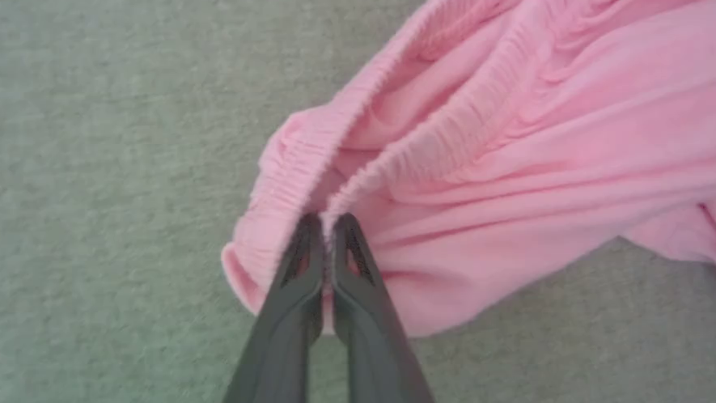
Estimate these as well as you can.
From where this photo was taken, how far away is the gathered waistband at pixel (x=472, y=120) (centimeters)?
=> 10.6
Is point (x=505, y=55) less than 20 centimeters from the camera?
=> Yes
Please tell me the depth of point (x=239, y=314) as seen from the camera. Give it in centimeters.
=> 10.8
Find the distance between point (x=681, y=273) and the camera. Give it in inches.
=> 5.3
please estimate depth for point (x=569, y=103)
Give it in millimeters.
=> 114
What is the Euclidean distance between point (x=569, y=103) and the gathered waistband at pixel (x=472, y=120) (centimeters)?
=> 3.1
